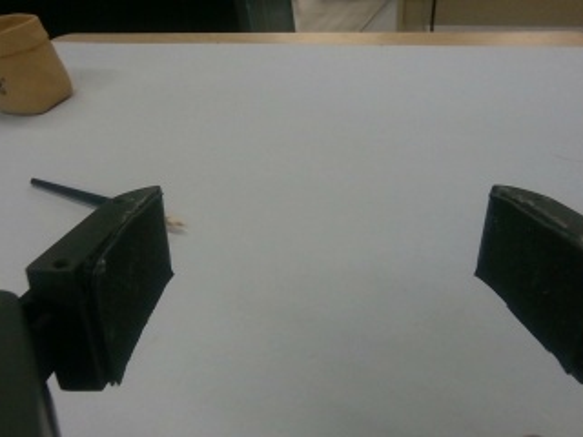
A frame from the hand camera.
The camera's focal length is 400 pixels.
Input: How far are the spot at (x=325, y=37) and the spot at (x=33, y=397) from each other (cm)?
Output: Around 53.3 cm
Input: How far from the camera would you say the spot at (x=449, y=301) is (cm)?
Output: Around 17.3 cm
Input: From where this photo was taken, how far away is the spot at (x=529, y=148) (cm)?
Output: Around 24.4 cm
Input: How far is the spot at (x=250, y=419) from me, looking through this camera (cm)?
Output: Around 14.9 cm
Input: Need the farther of the spot at (x=325, y=37) and the spot at (x=372, y=150) from the camera.
Output: The spot at (x=325, y=37)
Input: Say the depth of the spot at (x=179, y=390). Give it in cm.
Output: Around 16.2 cm
Input: Tell me how far into the scene the spot at (x=33, y=397) sits, measured from the camera. Give it in cm.
Output: Around 4.7 cm
